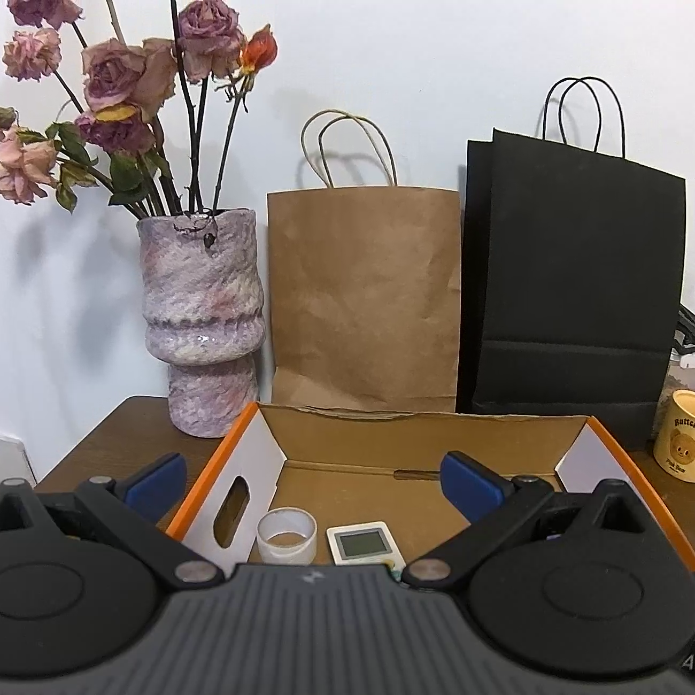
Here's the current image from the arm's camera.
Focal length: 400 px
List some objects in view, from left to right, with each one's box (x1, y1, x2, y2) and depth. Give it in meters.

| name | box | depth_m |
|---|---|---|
| dried rose | [75, 105, 155, 156] | 0.251 |
| dried rose | [82, 38, 146, 112] | 0.204 |
| dried rose | [128, 38, 177, 122] | 0.233 |
| purple textured vase | [137, 209, 265, 437] | 0.359 |
| dried rose | [179, 0, 245, 83] | 0.214 |
| dried rose | [240, 24, 278, 74] | 0.189 |
| white tape roll | [257, 507, 317, 565] | 0.283 |
| brown paper bag | [268, 110, 460, 412] | 0.395 |
| white digital timer | [326, 521, 405, 576] | 0.266 |
| black paper bag | [458, 122, 685, 447] | 0.314 |

